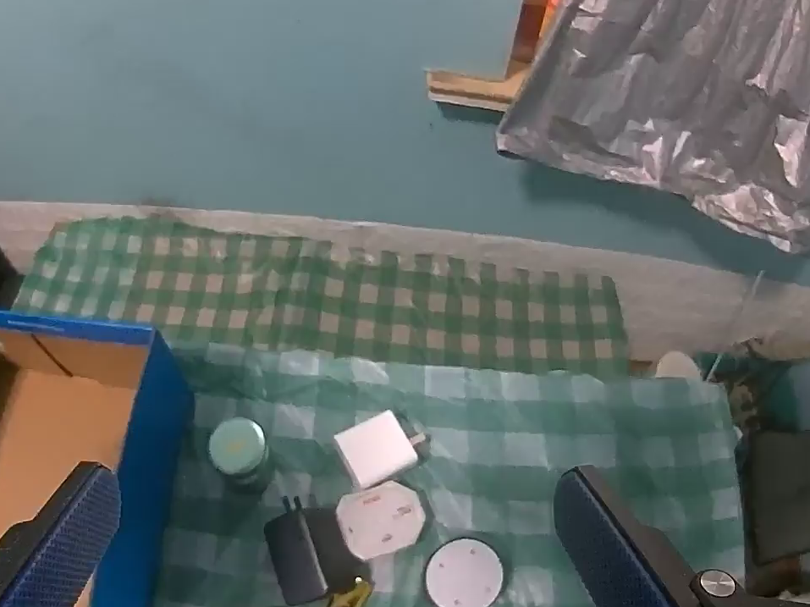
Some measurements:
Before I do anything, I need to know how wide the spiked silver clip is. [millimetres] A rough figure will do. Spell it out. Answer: Not visible
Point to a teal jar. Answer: (238, 444)
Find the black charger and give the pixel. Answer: (295, 554)
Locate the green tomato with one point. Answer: Not in view
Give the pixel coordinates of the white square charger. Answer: (377, 450)
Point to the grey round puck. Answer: (465, 576)
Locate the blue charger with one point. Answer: Not in view
